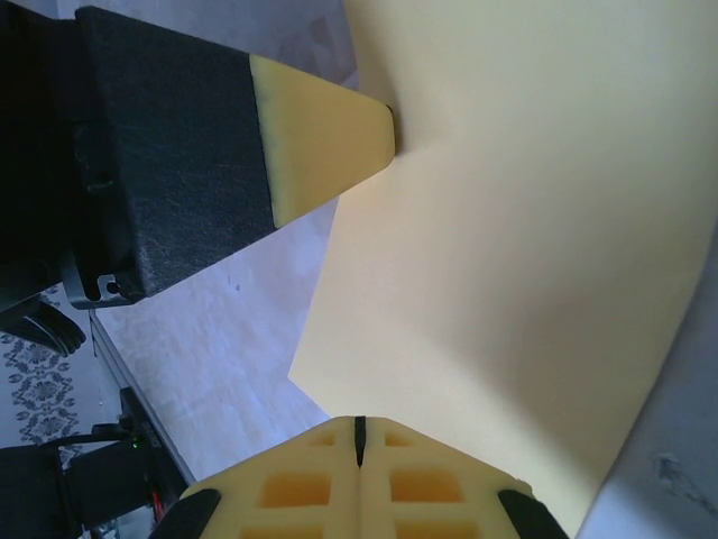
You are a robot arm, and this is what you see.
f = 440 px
> Is pixel (37, 298) more in the foreground than pixel (323, 370)?
yep
> Is pixel (542, 79) more in the foreground than pixel (454, 222)?
yep
> Work out how far pixel (8, 148) is from the camera's viewpoint. Tell me briefly.
Seen from the camera, pixel (8, 148) lies at a depth of 3.4 inches.
> Pixel (454, 222) is how far from pixel (8, 148)? Tell me briefly.
Taking depth into account, pixel (8, 148) and pixel (454, 222) are 3.8 inches apart.
> Say the depth of pixel (167, 83). Tell me briefly.
Looking through the camera, pixel (167, 83) is about 3.4 inches away.
> How far is pixel (191, 104) from me, looking through this camera? Tell me briefly.
Pixel (191, 104) is at a depth of 3.4 inches.
> In the actual world, pixel (191, 104) is how far from pixel (37, 298)? Tell me briefly.
The straight-line distance between pixel (191, 104) and pixel (37, 298) is 2.4 inches.
